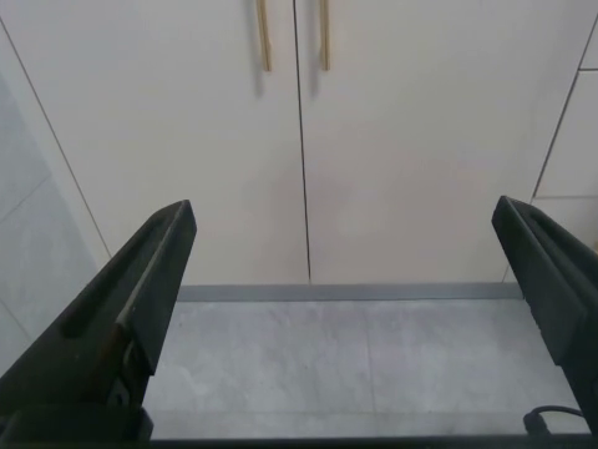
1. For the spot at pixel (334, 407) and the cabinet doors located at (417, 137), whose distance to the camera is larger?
spot at pixel (334, 407)
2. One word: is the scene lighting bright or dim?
Bright
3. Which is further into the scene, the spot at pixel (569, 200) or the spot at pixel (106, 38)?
spot at pixel (569, 200)
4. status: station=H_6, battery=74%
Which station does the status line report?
Station H_6
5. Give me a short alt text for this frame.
Dark gripper jaws in front of pale cabinet doors above a grey tiled floor.
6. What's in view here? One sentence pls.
Two dark gripper fingers frame a pair of off-white cabinet doors with gold-coloured handles, with grey tiles on the floor below.
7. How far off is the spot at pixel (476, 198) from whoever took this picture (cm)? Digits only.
72.9
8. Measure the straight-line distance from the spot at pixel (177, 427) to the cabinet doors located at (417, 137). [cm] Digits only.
68.0
